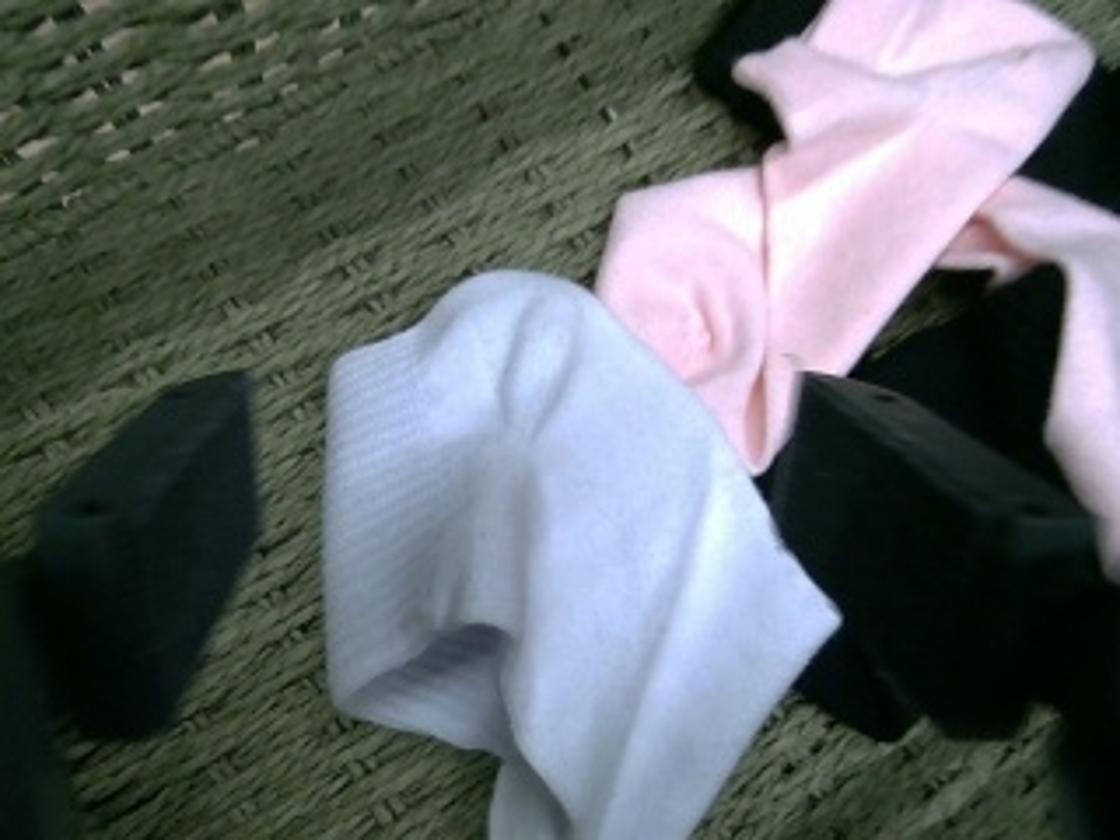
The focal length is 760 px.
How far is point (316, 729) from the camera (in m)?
0.17
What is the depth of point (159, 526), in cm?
7.5
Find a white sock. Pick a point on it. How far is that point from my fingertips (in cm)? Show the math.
Where the fingertips would meet: at (540, 434), depth ≈ 11.2 cm
White sock: at (582, 621), depth ≈ 13.4 cm
Forward = object depth - fingertip depth = 13.4 - 11.2 = 2.2 cm
Right of the fingertips ≈ 1.0 cm
Down from the fingertips ≈ 3.4 cm
Total distance = √(forward² + right² + down²) = √(2.2² + 1.0² + 3.4²) = 4.2 cm
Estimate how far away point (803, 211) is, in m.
0.19
